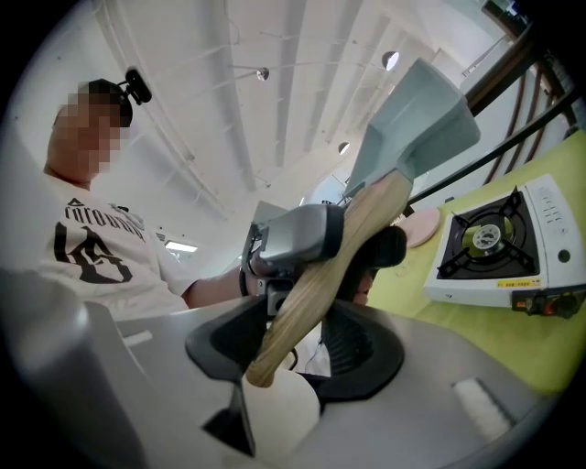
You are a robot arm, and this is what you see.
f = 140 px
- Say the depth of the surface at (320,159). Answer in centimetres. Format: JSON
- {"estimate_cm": 513.7}
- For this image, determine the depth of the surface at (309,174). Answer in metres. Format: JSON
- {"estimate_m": 5.086}
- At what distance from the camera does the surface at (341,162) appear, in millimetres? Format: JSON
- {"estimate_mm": 5490}
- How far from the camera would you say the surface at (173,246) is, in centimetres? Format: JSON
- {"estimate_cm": 235.7}
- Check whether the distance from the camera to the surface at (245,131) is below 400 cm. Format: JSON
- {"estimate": true}
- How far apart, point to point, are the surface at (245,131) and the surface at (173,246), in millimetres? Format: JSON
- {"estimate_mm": 2874}
